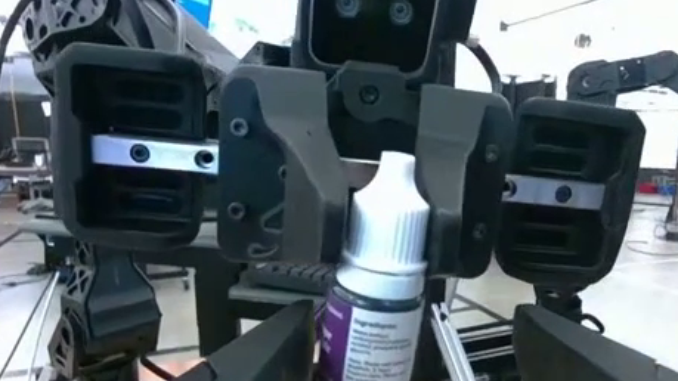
Moving the small bottle toward the white cap near <389, 206>: up or down, as seen in the picture?
(A) down (B) up

B

Is the white cap near <389, 206> narrow enough to fit between gripper fingers opened all the way to 3.1cm?
(A) Yes (B) No

A

